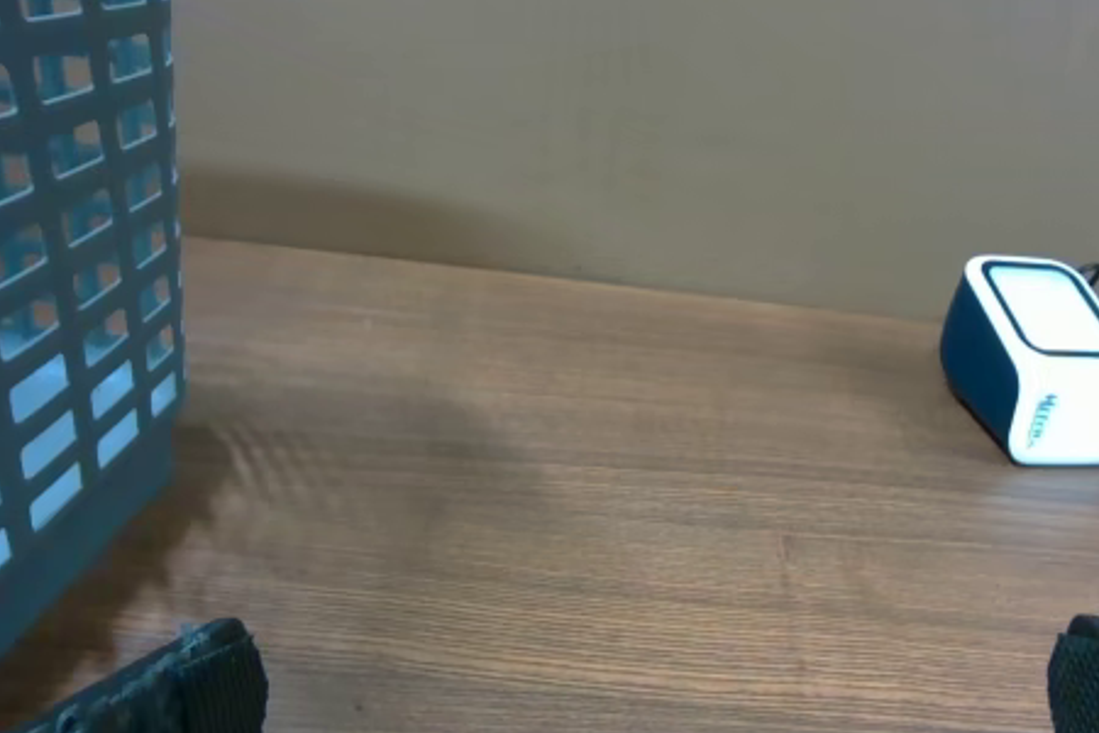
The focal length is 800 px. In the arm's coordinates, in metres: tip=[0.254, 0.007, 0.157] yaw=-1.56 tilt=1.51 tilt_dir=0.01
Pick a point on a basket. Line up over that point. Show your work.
Basket: at (32, 379)
Where the gripper would land: below the picture
Gap right in the picture: about -0.192 m
Gap up in the picture: about 0.150 m
Picture right, in the arm's axes = (cos(yaw), sin(yaw)) = (cos(-1.56), sin(-1.56)) = (0.011, -1.000)
Picture up, in the arm's axes = (-sin(yaw), cos(yaw)) = (1.000, 0.011)
Move = gap right * picture right + gap up * picture up = -0.192 * (0.011, -1.000) + 0.150 * (1.000, 0.011) = (0.148, 0.194) m
New position = tip + move = (0.254, 0.007) + (0.148, 0.194) = (0.402, 0.201) m
Distance to move = sqrt(0.148^2 + 0.194^2) = 0.244 m
Already lined up (within 0.02 m)? 0.244 >= 0.02, so no
